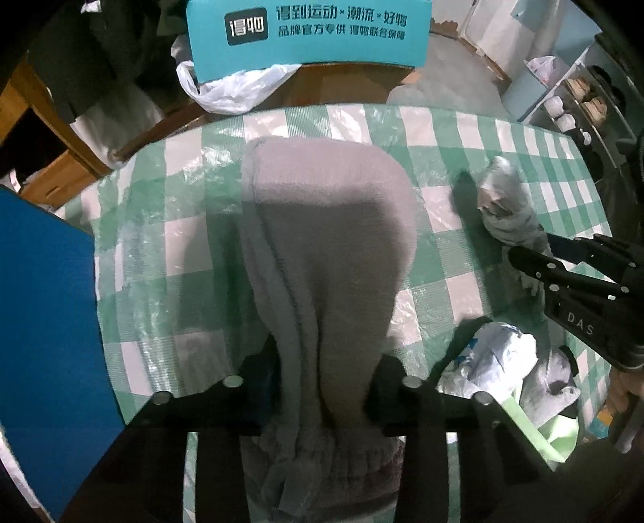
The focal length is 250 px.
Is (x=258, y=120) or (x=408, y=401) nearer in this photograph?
(x=408, y=401)

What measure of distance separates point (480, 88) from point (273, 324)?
135.3 cm

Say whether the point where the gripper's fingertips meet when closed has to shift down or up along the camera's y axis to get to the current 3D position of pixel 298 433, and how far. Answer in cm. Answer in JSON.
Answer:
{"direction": "down", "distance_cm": 2.7}

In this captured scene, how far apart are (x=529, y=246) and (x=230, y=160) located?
227 millimetres

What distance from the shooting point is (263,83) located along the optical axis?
9.72 inches

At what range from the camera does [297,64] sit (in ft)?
0.804

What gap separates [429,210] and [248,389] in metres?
0.160

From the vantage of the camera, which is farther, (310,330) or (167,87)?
(167,87)

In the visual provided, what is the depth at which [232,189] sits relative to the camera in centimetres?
14.2

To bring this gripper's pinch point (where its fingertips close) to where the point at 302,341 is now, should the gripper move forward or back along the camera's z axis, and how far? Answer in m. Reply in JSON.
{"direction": "back", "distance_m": 0.043}

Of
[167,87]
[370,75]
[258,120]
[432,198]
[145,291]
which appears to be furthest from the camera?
[167,87]

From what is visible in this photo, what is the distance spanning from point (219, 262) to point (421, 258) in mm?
129

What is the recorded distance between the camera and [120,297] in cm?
12.3

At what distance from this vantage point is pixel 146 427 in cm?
4.8

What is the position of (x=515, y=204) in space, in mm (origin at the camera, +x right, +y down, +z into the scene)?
(134, -46, 126)

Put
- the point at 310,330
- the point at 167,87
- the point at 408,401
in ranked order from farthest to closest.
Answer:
the point at 167,87
the point at 310,330
the point at 408,401

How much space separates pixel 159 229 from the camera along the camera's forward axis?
0.419 feet

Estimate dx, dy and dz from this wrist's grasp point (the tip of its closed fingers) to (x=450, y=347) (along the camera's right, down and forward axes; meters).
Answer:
(0.091, 0.019, 0.019)

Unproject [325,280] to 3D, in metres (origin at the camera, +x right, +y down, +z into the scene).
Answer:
(0.002, 0.004, 0.100)

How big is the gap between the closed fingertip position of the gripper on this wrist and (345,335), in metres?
0.044

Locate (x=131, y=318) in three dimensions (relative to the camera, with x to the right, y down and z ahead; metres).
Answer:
(-0.117, 0.030, 0.118)

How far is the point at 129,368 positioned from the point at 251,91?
0.328 m

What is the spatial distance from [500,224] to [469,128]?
0.334 feet

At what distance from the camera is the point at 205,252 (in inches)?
5.23

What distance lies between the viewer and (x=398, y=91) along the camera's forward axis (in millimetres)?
658

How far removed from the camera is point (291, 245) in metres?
0.105

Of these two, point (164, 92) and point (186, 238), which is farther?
point (164, 92)
